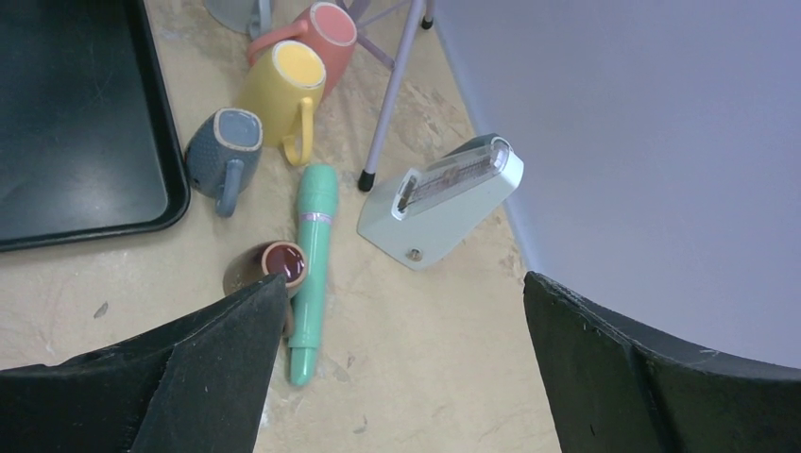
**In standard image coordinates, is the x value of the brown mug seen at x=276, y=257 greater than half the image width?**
No.

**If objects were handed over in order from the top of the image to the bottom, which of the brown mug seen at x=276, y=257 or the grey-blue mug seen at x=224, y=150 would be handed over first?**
The grey-blue mug.

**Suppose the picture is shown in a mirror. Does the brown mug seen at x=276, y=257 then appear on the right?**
Yes.

